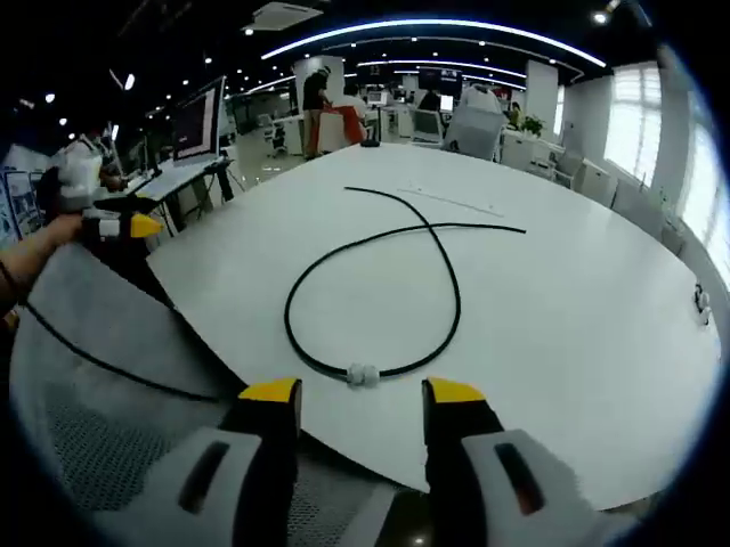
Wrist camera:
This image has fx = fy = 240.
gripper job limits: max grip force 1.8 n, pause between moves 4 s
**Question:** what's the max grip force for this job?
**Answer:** 1.8 n

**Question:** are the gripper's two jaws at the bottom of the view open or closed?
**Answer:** they're open, with a gap between them.

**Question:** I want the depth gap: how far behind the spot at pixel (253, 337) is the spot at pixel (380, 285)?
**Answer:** The spot at pixel (380, 285) sits 5.4 centimetres further back.

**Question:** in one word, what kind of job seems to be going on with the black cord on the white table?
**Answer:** threading

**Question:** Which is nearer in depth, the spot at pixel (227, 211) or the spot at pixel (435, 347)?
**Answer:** That would be the spot at pixel (435, 347).

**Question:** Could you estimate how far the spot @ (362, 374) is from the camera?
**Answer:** Looks like 22.9 centimetres.

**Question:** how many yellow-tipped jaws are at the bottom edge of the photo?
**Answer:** two

